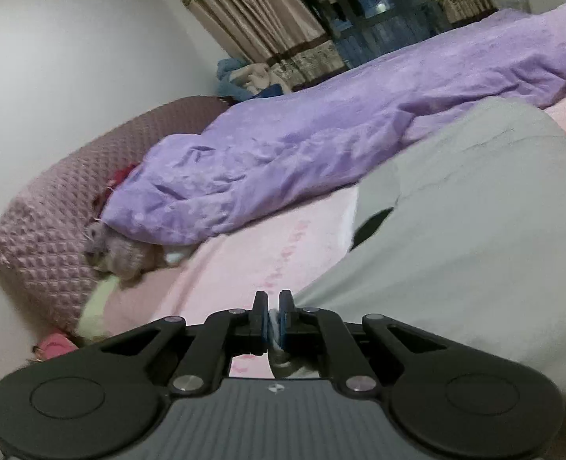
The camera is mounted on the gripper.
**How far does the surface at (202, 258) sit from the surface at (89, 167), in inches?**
36.6 inches

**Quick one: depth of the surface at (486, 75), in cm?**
39.5 centimeters

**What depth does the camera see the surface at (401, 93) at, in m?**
0.562 meters

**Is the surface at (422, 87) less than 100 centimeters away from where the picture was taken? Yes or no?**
Yes

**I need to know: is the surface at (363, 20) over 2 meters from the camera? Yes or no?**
Yes

